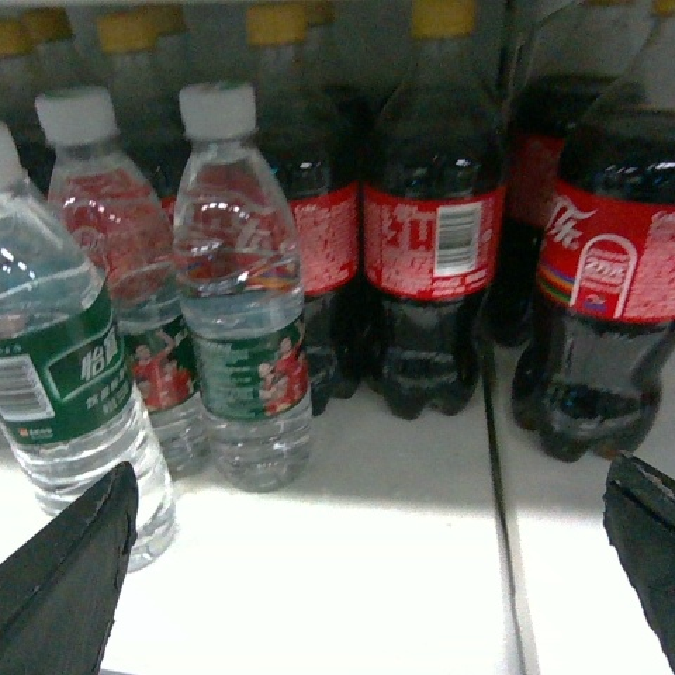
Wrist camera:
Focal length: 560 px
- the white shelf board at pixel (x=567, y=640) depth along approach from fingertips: 8 cm
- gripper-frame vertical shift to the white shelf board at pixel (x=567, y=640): down by 17 cm
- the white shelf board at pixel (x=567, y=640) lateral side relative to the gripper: right
